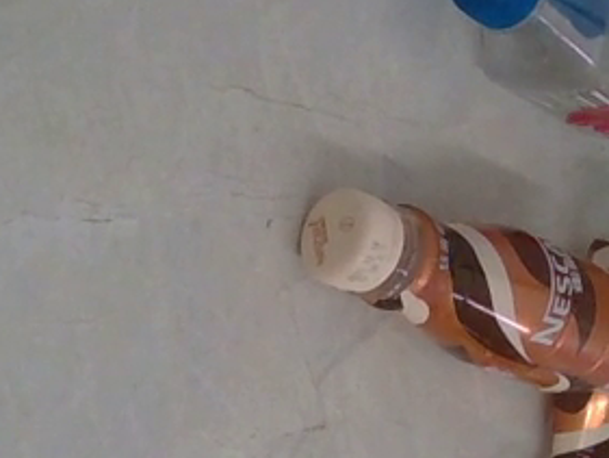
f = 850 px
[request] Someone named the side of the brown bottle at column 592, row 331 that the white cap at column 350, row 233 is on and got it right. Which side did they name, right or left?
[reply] left
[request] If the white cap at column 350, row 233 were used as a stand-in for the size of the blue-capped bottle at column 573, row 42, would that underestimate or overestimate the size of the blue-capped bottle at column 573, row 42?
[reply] underestimate
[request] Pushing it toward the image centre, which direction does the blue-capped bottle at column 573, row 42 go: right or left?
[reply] left
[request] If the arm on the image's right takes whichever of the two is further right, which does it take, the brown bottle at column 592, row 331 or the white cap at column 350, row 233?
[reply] the brown bottle
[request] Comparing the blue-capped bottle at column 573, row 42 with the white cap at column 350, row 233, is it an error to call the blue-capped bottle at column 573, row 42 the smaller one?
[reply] yes
